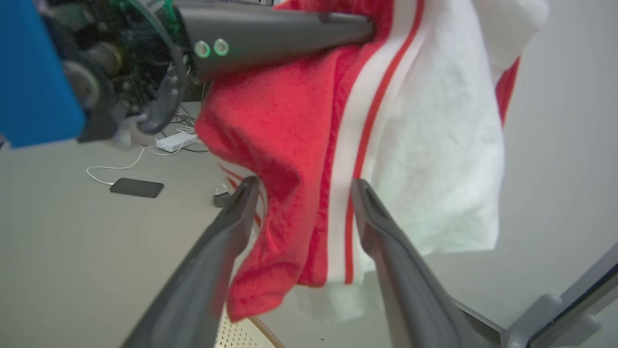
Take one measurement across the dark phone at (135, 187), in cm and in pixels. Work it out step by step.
Physical size: about 17.7 cm
Edges: (113, 184), (160, 191)
Size in the image = sqrt((160 - 113)^2 + (191 - 184)^2) = 48 px
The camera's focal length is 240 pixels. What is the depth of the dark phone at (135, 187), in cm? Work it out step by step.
Depth = focal length * physical size / size in the image = 240 * 17.7 / 48 = 88.5 cm
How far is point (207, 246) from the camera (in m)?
0.068
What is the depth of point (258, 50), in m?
0.074
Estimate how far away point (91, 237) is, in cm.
65.7
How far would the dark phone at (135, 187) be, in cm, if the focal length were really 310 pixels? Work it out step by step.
Depth = focal length * physical size / size in the image = 310 * 17.7 / 48 = 114.3 cm
